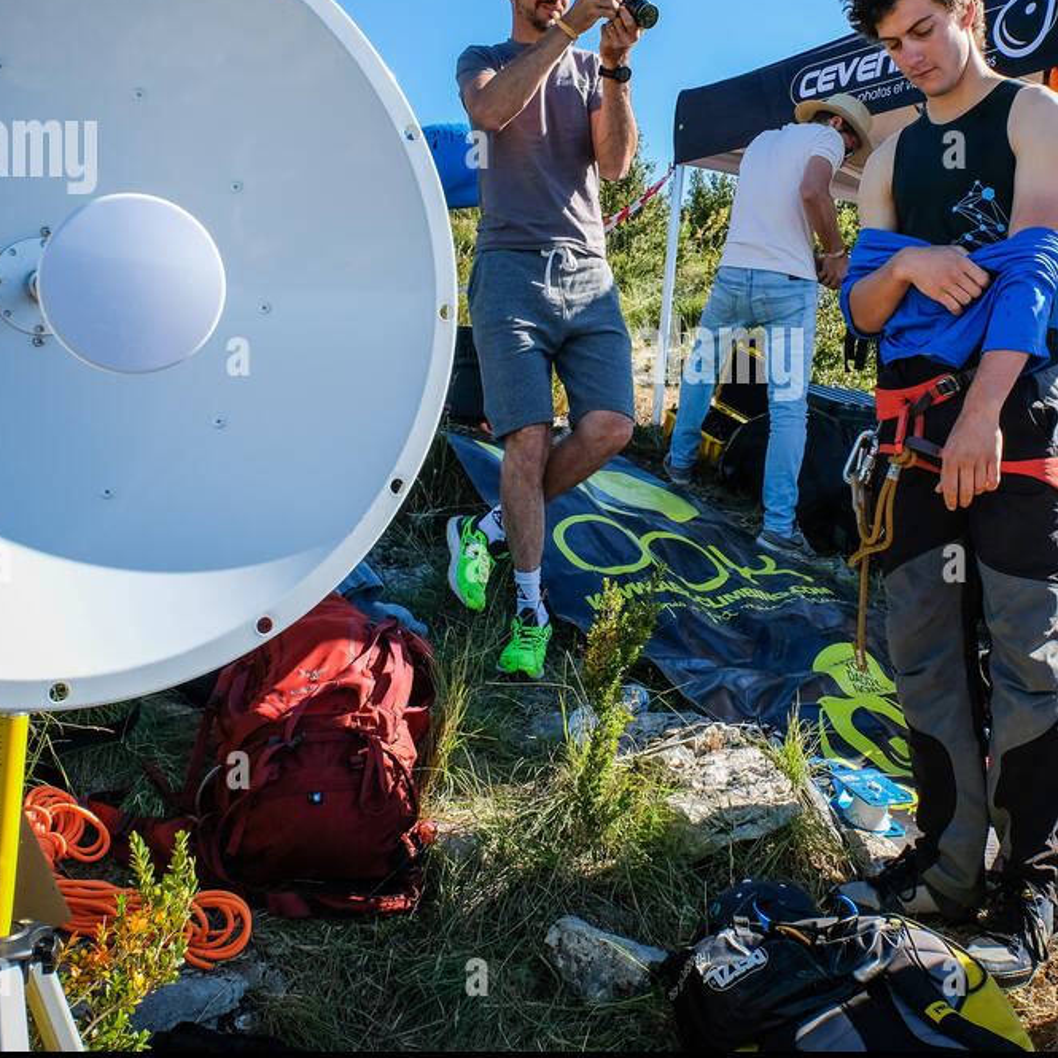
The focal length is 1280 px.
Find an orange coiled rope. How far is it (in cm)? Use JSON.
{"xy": [105, 898], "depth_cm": 207.6}
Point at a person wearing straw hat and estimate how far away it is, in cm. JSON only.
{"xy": [774, 293], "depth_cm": 453.0}
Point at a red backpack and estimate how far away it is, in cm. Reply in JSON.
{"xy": [311, 770], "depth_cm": 230.1}
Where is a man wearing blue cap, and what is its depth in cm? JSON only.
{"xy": [544, 263], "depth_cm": 318.6}
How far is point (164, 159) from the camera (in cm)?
142.7
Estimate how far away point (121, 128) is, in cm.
140.3
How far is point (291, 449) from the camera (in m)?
1.48
